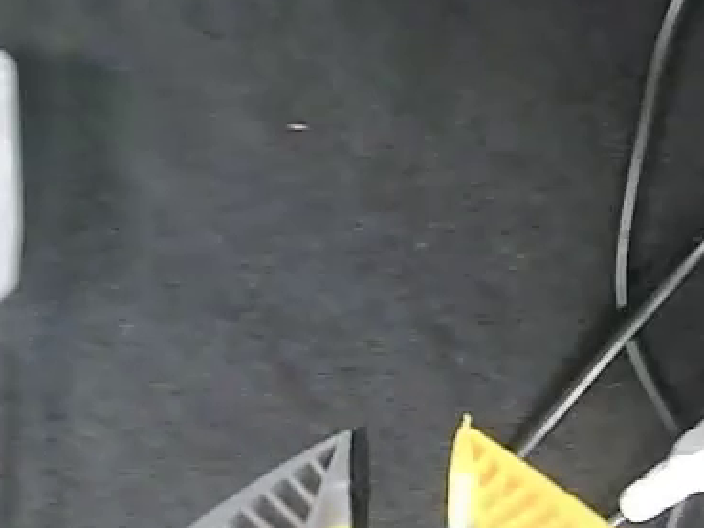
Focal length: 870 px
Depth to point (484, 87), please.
Approximately 169 millimetres.

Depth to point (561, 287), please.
Approximately 183 millimetres.

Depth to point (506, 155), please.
Approximately 174 millimetres.

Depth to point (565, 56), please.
Approximately 166 millimetres.

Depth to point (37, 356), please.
Approximately 197 millimetres.

